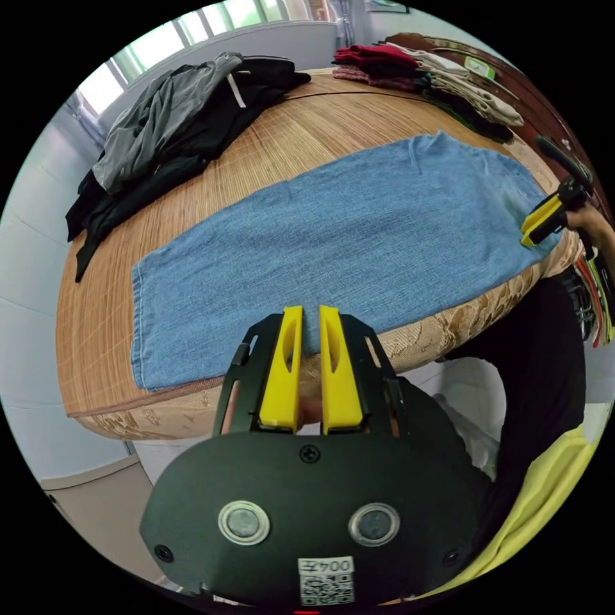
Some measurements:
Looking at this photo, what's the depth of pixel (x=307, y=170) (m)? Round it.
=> 0.37 m
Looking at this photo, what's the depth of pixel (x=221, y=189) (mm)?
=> 384 mm
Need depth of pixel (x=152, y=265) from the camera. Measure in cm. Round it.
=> 32 cm
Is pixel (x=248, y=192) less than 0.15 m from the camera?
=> no
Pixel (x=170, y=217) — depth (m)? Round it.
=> 0.39 m
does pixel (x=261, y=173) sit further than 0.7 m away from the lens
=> no
